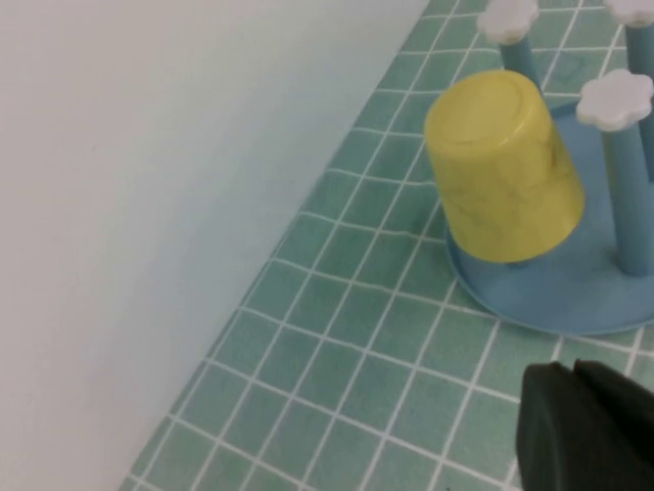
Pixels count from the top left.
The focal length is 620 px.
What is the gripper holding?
Nothing visible

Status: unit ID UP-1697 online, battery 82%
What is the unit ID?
UP-1697

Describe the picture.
A yellow cup is upside down on a blue rack with flower-topped pegs, on a green surface with a white grid, with a plain white area on the left and a dark gripper at the lower right.

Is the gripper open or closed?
It looks closed or nearly so, though only part of it is in view.

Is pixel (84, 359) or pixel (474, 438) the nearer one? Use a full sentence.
Depth-wise, of pixel (84, 359) and pixel (474, 438), the nearer is pixel (474, 438).

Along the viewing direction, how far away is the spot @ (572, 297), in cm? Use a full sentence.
The spot @ (572, 297) has a depth from the camera of 37.0 cm.

